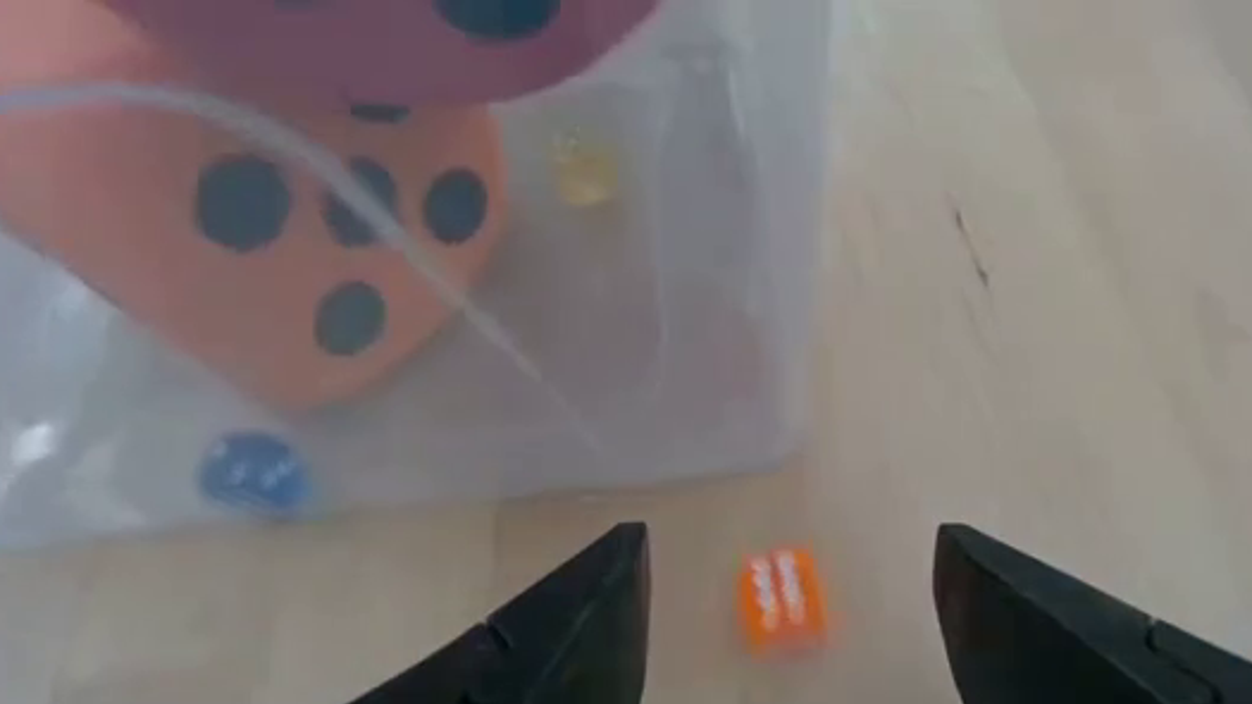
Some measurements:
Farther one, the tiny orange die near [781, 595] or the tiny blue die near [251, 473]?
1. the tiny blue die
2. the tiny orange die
1

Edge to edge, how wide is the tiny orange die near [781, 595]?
16 mm

